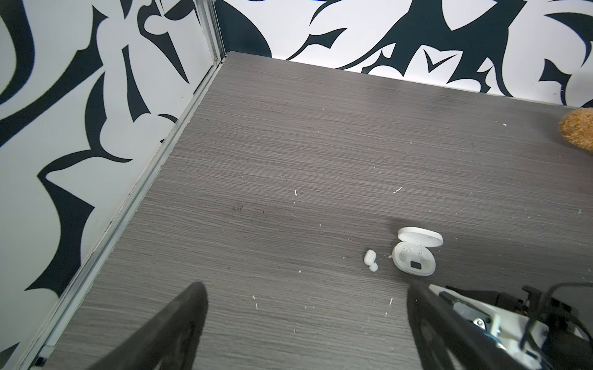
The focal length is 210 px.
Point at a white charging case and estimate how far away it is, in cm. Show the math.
Location: (412, 257)
Edge pixels: (410, 273), (423, 229)
Span in the image = √((423 - 410)² + (273 - 229)²) = 46 px
True span ≈ 6.4 cm
Depth = focal length · true span / span in the image = 210 · 6.4 / 46 = 29.2 cm
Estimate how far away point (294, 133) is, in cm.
43.8
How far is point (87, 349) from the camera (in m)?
0.244
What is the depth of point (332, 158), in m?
0.411
